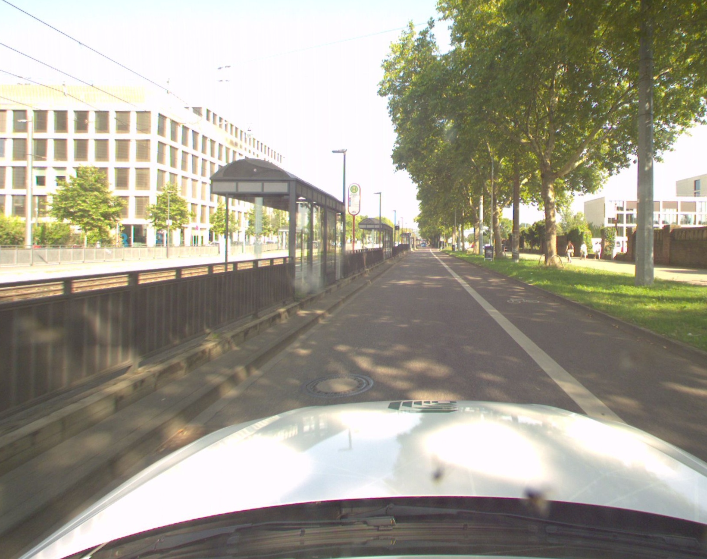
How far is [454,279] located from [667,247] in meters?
16.9

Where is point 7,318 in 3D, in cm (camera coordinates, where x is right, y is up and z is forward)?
(-486, -50, 691)

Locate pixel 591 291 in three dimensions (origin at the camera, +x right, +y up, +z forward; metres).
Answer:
(6.68, -0.36, 10.90)

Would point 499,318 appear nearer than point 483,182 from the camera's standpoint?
Yes

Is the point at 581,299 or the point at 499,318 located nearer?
the point at 499,318

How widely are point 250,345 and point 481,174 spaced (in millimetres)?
33203

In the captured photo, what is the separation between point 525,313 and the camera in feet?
27.6

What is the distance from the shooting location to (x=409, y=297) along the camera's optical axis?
38.3 feet

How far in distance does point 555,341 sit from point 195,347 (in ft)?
16.1

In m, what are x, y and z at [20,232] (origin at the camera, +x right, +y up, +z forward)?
(-29.40, 4.41, 42.56)

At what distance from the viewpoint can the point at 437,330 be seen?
7.16 m

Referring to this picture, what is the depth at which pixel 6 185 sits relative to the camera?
62.2 m

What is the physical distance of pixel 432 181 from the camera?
36242 millimetres

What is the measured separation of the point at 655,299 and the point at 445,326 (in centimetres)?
545

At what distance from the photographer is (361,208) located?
59.7ft

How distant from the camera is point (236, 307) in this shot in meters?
6.42

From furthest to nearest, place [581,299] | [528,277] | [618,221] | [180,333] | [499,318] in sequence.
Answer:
[618,221] > [528,277] > [581,299] > [499,318] > [180,333]

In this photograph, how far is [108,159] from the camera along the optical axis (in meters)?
59.6

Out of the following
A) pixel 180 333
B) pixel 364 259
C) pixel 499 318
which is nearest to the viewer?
pixel 180 333

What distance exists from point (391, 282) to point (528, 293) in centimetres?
628

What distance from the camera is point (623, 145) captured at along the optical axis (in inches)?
1006

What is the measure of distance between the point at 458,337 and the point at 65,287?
15.2 meters
